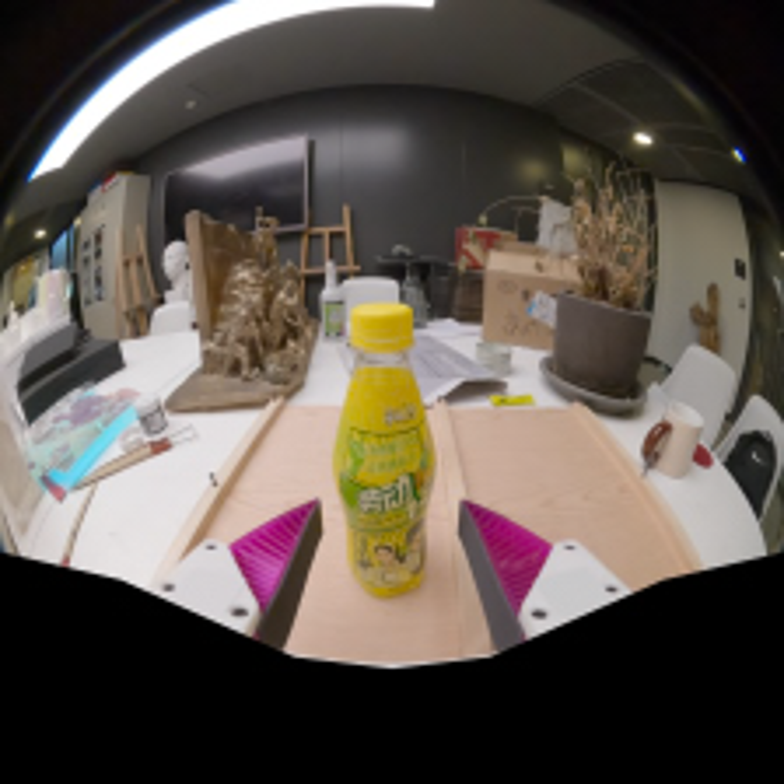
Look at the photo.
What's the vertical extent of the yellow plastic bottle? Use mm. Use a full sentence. As it sits, the yellow plastic bottle is 224 mm tall.
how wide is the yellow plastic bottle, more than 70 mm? No
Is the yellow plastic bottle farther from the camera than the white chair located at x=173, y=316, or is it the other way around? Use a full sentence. Given the yellow plastic bottle and the white chair located at x=173, y=316, the farther one from the lens is the white chair.
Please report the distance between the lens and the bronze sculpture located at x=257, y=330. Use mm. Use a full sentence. Seen from the camera, the bronze sculpture located at x=257, y=330 lies at a depth of 527 mm.
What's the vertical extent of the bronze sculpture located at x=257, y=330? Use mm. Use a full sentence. In this pose, the height of the bronze sculpture located at x=257, y=330 is 348 mm.
